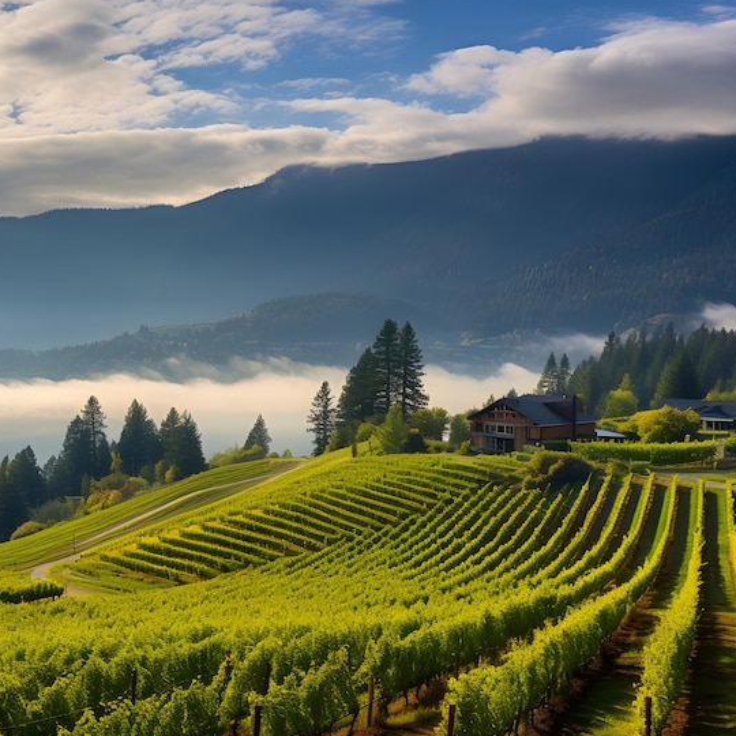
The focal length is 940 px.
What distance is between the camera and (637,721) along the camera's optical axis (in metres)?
25.2

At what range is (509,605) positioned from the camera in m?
39.3

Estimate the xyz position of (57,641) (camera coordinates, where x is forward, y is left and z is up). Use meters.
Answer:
(34.77, 11.54, -10.19)

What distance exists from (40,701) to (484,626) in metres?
16.6

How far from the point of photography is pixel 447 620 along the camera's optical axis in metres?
36.5

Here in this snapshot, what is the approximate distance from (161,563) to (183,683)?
43.2m

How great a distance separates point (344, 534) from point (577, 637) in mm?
44239

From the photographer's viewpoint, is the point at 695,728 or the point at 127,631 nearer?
the point at 695,728

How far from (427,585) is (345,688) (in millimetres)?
28066

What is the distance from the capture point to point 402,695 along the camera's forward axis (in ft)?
107

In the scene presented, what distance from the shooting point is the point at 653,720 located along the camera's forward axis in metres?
24.6

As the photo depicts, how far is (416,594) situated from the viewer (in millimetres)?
50393

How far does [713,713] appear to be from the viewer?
30.1m

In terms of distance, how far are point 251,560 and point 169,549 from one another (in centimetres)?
771

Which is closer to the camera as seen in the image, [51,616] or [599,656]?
[599,656]

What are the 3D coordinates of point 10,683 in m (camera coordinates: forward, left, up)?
(26.09, 10.00, -8.83)

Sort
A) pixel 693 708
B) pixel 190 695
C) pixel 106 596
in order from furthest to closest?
pixel 106 596 → pixel 693 708 → pixel 190 695

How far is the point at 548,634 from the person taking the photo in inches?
1272

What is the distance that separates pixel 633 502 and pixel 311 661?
5497 centimetres

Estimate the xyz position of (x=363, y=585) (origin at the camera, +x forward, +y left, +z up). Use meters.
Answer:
(56.75, 0.29, -13.16)

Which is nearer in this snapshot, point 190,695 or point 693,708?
point 190,695

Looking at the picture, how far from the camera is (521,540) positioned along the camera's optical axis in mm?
70282

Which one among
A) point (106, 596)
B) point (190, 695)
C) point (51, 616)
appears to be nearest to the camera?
point (190, 695)
